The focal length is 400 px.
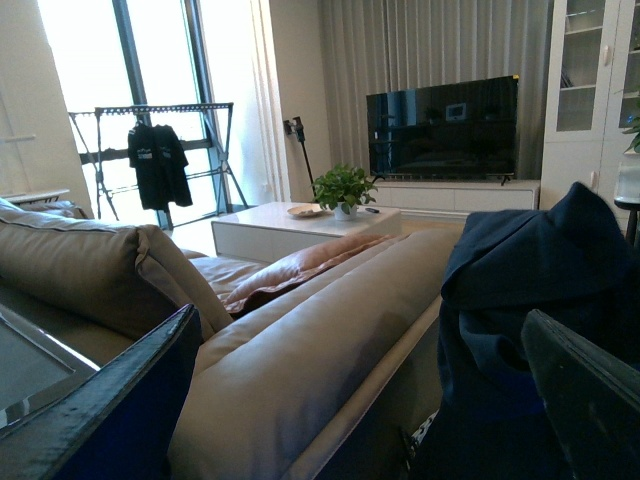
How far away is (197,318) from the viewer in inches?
3.91

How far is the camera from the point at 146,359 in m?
0.075

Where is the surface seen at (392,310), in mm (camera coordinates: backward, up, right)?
(-723, -117, 132)

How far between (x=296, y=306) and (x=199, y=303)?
0.609 feet

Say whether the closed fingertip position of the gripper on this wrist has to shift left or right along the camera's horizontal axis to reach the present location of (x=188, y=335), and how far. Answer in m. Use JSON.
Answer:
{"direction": "left", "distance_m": 0.040}

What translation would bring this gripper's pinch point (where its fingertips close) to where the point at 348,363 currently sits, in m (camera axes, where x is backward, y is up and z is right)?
(-0.487, -0.155, 0.033)

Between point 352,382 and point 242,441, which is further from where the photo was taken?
point 352,382

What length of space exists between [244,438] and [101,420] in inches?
16.63

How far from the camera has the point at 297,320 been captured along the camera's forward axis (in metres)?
0.645

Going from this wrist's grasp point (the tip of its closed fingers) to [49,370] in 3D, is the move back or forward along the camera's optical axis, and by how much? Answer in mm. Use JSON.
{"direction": "forward", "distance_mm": 248}

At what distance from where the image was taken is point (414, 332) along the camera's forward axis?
749mm

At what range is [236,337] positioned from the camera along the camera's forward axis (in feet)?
2.125

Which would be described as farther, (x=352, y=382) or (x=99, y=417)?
(x=352, y=382)

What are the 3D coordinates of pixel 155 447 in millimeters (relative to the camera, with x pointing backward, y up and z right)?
(-79, -40, -33)

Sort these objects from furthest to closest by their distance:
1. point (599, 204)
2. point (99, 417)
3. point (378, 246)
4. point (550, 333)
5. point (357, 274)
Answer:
point (378, 246), point (357, 274), point (599, 204), point (550, 333), point (99, 417)

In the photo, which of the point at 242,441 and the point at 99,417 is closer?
the point at 99,417

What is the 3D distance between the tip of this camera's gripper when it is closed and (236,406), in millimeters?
419

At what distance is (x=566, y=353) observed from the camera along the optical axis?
8.2cm

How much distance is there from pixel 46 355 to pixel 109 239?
34.1 centimetres

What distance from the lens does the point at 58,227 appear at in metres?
0.816

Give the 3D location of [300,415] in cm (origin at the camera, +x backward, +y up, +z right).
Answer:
(-49.3, -21.0, -2.3)

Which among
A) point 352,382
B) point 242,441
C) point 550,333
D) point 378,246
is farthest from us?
point 378,246

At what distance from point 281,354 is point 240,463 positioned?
0.162 meters

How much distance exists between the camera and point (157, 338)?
0.267 ft

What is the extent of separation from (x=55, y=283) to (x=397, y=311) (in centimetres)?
64.3

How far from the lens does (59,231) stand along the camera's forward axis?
0.796 meters
